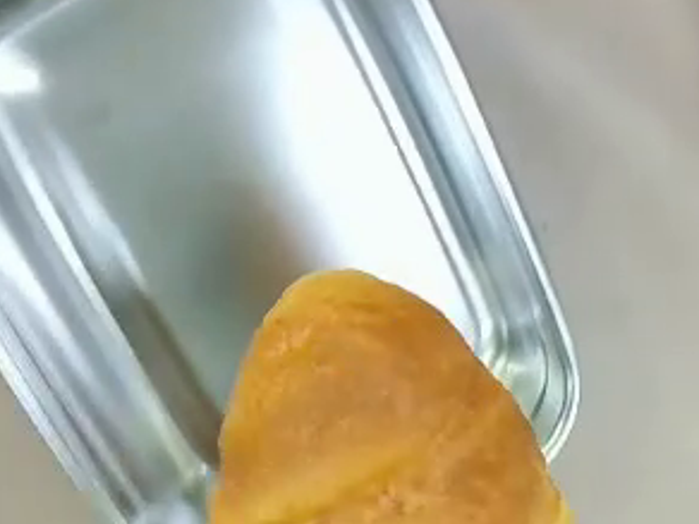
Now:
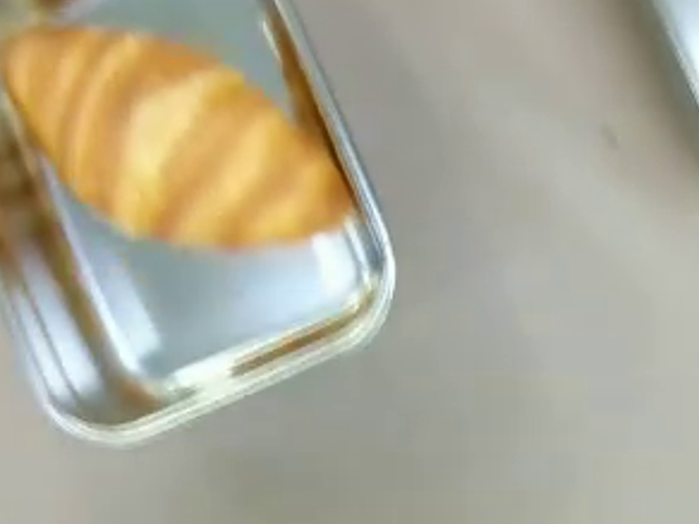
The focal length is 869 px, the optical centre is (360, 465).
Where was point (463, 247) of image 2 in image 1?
[591, 296]
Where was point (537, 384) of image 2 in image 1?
[660, 436]
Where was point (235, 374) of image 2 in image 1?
hidden
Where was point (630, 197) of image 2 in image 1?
out of view
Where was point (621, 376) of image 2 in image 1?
out of view
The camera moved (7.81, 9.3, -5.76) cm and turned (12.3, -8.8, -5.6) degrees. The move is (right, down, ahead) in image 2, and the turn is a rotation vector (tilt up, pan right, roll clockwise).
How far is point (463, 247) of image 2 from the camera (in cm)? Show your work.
In image 1: (591, 296)
Lens distortion: too large to triangulate
Estimated depth ~ 31.4 cm
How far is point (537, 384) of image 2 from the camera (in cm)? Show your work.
In image 1: (660, 436)
Lens distortion: too large to triangulate
Estimated depth ~ 32.3 cm
